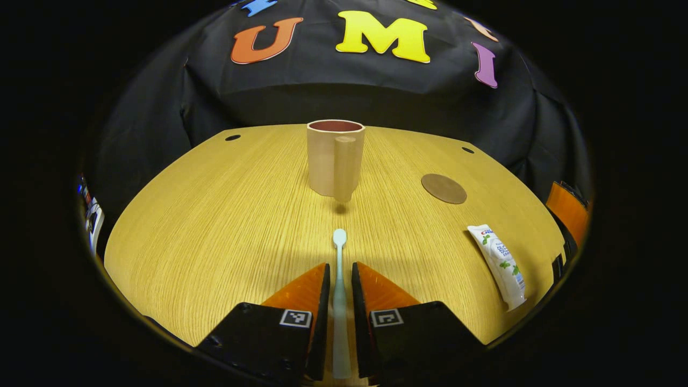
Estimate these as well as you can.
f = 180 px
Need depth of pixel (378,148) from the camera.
Approx. 390 mm.
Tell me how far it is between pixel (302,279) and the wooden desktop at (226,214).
Approx. 156 mm.
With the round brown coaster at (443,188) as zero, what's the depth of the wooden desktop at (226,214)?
Approx. -80 mm.
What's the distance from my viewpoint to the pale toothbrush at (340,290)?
Approx. 123 mm.
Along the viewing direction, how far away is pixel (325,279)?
Approx. 114 mm.
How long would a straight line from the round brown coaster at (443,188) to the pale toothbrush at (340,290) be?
Approx. 259 mm.
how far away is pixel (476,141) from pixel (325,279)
Approx. 829 mm.
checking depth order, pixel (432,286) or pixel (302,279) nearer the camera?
Pixel (302,279).
